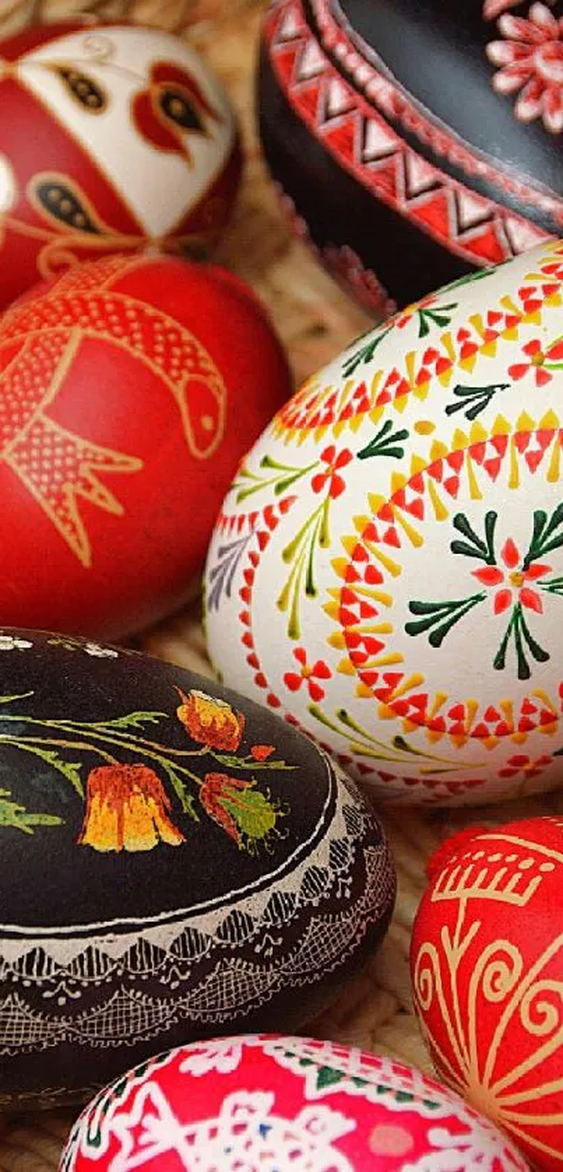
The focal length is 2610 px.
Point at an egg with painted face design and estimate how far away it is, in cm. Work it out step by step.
Location: (282, 1115)
Opposite edges: (85, 1111), (517, 1153)
Size in pixels = sqrt((517 - 85)^2 + (1153 - 1111)^2) = 434 px
Physical size: about 4.8 cm
Depth = focal length * physical size / size in pixels = 2610 * 4.8 / 434 = 28.9 cm
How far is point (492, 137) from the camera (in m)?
0.365
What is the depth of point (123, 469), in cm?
36.7
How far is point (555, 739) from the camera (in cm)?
34.0
